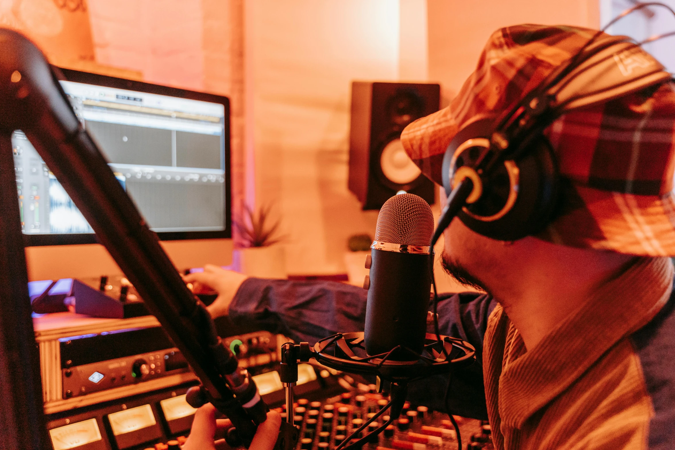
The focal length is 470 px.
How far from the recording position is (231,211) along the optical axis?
1268 millimetres

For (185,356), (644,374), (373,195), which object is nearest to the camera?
(185,356)

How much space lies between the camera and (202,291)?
1110 mm

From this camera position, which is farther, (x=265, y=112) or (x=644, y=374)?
(x=265, y=112)

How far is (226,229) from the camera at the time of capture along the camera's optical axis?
1259mm

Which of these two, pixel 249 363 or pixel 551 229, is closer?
pixel 551 229

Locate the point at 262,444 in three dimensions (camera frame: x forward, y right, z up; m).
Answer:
(0.48, -0.08, -0.22)

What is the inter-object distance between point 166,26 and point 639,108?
156 cm

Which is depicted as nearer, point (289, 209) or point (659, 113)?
point (659, 113)

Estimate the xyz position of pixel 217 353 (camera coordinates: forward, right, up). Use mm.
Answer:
(382, -97, -105)

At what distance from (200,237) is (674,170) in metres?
0.99

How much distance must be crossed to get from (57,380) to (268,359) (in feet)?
1.40

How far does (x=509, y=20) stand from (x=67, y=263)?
177 cm

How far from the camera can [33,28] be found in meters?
1.29

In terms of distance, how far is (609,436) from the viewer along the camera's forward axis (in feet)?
1.41

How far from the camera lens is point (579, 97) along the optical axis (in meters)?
0.46

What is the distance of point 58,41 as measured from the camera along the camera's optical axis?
1.33 metres

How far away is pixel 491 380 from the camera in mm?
730

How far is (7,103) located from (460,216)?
41 cm

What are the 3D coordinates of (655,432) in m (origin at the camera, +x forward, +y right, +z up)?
(0.41, 0.27, -0.18)

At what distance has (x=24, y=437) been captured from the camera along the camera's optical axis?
0.28 m

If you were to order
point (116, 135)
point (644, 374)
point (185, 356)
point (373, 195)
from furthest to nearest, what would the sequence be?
point (373, 195)
point (116, 135)
point (644, 374)
point (185, 356)

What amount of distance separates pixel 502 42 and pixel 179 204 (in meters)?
0.87
